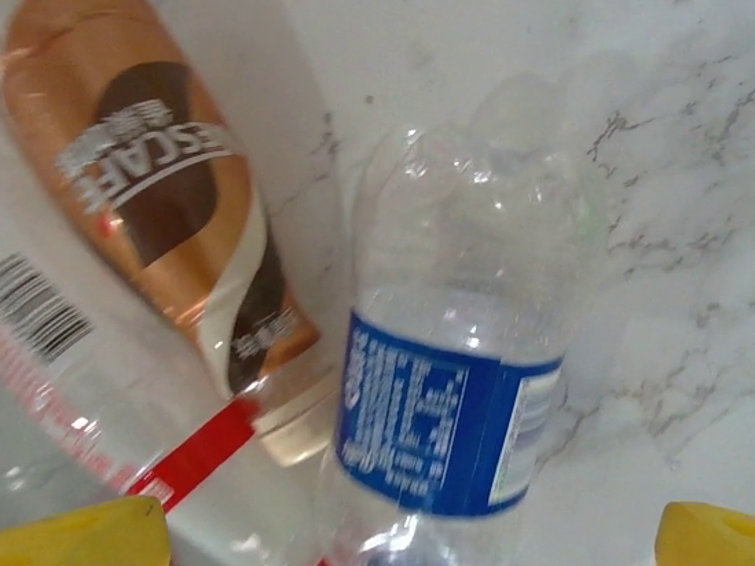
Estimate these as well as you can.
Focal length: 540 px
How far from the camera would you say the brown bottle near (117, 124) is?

14.5 cm.

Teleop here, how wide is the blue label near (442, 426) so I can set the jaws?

Roughly 4.8 cm.

